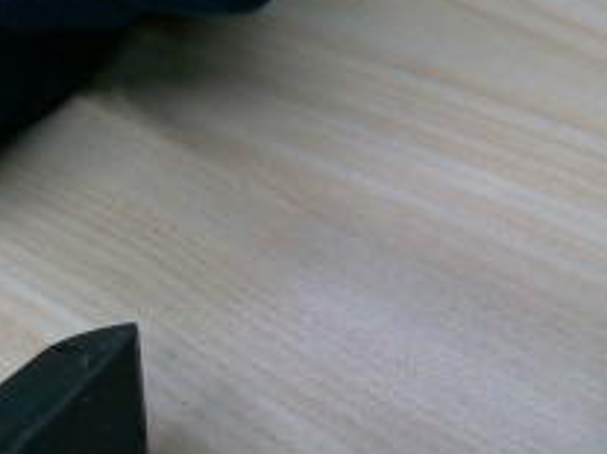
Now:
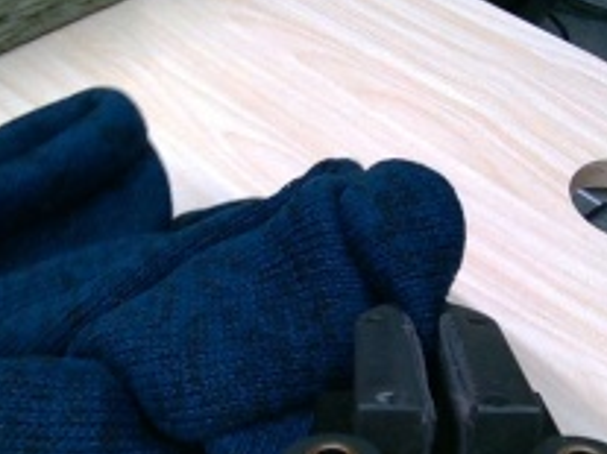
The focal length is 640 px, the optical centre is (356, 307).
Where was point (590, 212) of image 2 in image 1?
out of view
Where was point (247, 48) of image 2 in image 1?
out of view
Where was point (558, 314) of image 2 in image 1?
out of view
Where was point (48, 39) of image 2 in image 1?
out of view
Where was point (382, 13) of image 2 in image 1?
out of view
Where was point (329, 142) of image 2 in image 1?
out of view
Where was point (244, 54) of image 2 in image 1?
out of view
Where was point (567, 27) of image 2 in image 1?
out of view
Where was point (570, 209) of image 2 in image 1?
out of view
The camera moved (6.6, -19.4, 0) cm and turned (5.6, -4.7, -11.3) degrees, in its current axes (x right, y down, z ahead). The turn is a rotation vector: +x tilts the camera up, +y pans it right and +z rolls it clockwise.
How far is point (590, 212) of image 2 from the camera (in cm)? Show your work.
Same point in image 1: out of view, so can't triangulate
Depth by eye: about 29.1 cm
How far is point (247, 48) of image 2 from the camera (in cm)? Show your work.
Same point in image 1: out of view, so can't triangulate
Depth by eye: about 34.2 cm
